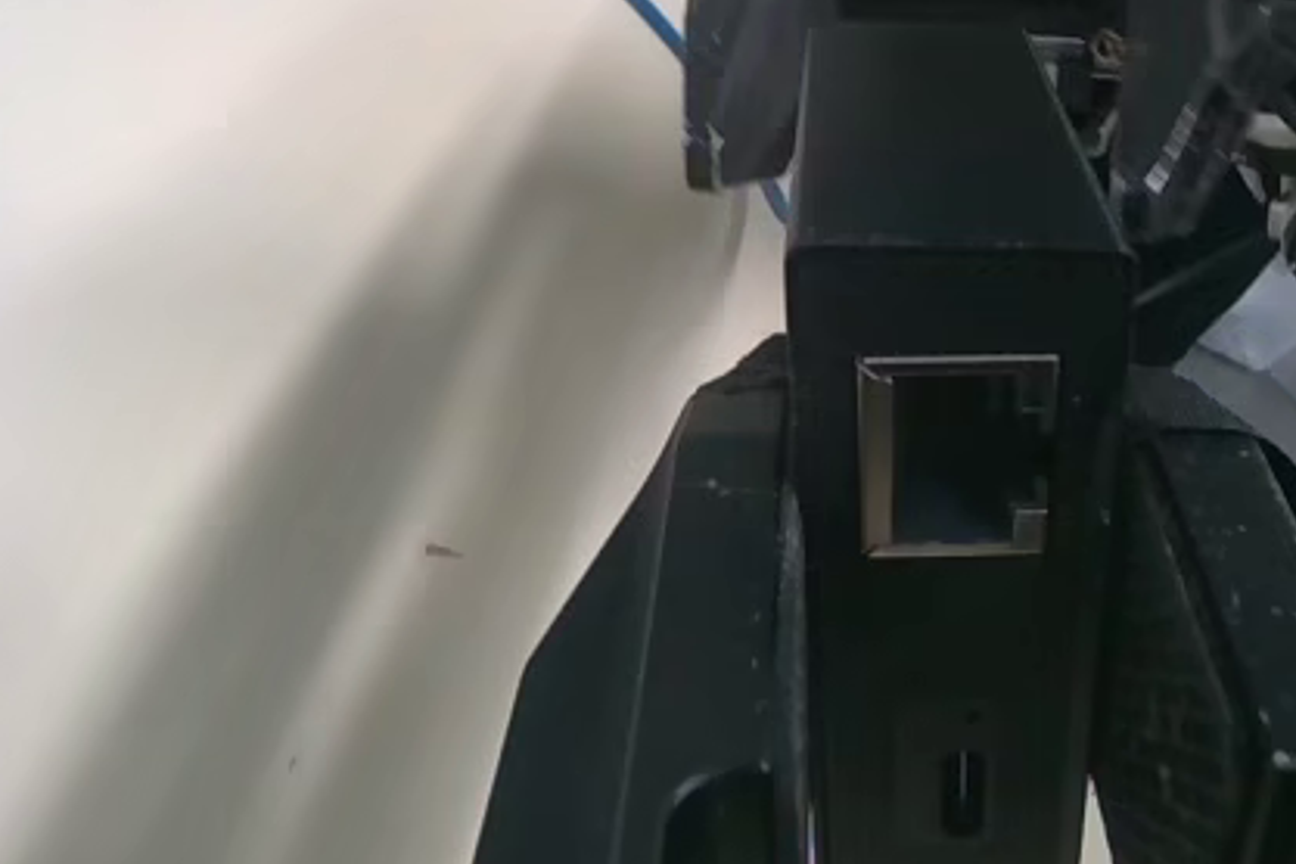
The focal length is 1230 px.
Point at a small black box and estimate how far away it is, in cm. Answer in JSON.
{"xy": [952, 464], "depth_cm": 7.4}
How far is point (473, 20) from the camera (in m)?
0.35
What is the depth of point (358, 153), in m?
0.28
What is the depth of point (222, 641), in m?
0.18
